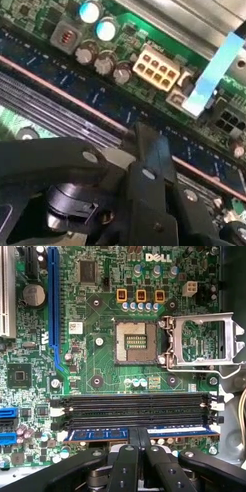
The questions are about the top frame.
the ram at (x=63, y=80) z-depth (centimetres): 16.6
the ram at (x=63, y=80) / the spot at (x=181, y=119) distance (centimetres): 5.9
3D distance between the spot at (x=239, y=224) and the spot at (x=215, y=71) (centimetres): 6.7
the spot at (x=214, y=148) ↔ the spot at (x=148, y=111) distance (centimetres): 3.8
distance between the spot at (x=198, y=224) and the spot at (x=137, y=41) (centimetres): 9.6
